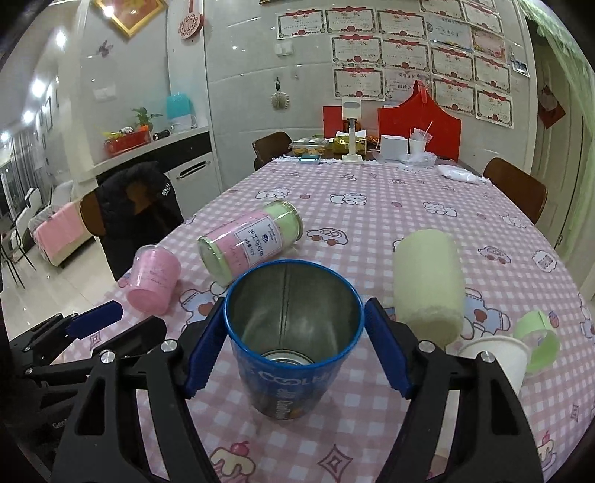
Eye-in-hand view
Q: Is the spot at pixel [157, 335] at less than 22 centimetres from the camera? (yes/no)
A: yes
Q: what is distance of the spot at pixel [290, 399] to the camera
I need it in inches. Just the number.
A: 4.2
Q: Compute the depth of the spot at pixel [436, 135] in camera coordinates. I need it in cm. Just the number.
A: 83.9
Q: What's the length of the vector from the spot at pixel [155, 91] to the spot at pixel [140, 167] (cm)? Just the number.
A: 84.7
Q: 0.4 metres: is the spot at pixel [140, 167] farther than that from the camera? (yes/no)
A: yes
